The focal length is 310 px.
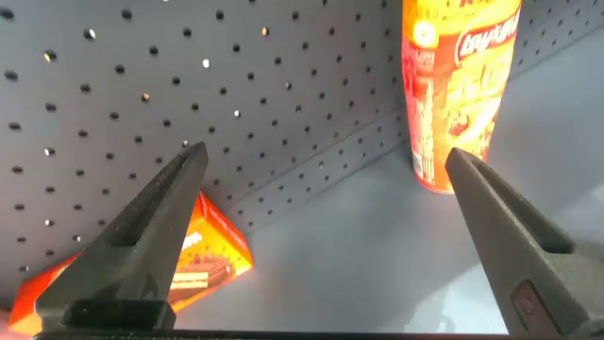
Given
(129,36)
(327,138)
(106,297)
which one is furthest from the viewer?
(327,138)

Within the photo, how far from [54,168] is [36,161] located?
0.035 feet

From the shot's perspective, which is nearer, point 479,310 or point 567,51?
point 479,310

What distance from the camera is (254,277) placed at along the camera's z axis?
313 mm

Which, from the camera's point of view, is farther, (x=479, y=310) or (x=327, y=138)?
(x=327, y=138)

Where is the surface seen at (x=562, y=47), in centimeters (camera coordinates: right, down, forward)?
(32.9, -15.9, 38.7)

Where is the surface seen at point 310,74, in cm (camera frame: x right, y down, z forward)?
(0.7, -8.3, 25.7)

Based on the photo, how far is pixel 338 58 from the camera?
0.26 meters

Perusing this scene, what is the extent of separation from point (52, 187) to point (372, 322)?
0.887 ft

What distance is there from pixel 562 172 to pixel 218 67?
1.080 ft

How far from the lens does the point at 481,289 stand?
0.25 meters

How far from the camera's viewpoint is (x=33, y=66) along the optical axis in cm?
17.4

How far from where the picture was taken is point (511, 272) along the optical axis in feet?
0.28

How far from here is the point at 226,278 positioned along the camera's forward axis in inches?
12.15

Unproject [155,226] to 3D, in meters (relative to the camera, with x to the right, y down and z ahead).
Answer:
(-0.040, 0.014, 0.084)

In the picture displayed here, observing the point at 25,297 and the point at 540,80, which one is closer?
the point at 25,297

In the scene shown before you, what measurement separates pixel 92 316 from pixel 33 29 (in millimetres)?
178

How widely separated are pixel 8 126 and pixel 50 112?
24 mm

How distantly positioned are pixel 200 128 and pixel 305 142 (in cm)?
10.0

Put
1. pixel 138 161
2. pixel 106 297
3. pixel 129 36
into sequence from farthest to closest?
pixel 138 161
pixel 129 36
pixel 106 297

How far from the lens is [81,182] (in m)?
0.23

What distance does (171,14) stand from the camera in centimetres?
18.7

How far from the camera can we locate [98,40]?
0.588 ft
